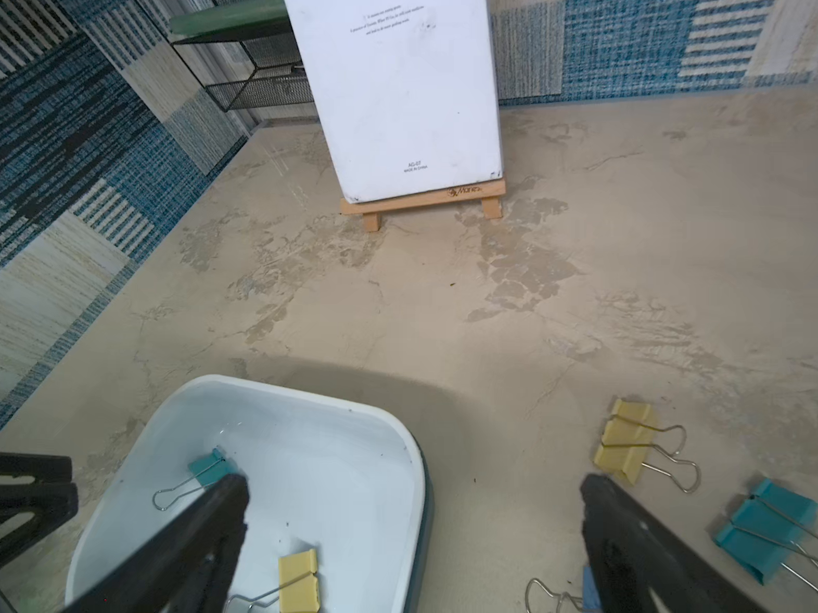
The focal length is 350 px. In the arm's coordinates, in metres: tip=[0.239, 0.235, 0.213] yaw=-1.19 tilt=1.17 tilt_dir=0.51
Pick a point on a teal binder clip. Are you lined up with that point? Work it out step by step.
Teal binder clip: pixel (765, 529)
Spot straight below the gripper: (496, 564)
Offset right in the picture ≈ 0.161 m
Offset up in the picture ≈ 0.014 m
Picture right, in the arm's axes = (cos(yaw), sin(yaw)) = (cos(-1.19), sin(-1.19)) = (0.372, -0.928)
Picture up, in the arm's axes = (-sin(yaw), cos(yaw)) = (0.928, 0.372)
Move = offset right · picture right + offset up · picture up = 0.161 · (0.372, -0.928) + 0.014 · (0.928, 0.372) = (0.073, -0.144) m
Target = tip + move = (0.239, 0.235) + (0.073, -0.144) = (0.312, 0.091) m
Distance to move = √(0.073² + (-0.144)²) = 0.161 m
Lined up (within 0.02 m)? 0.161 ≥ 0.02, so no
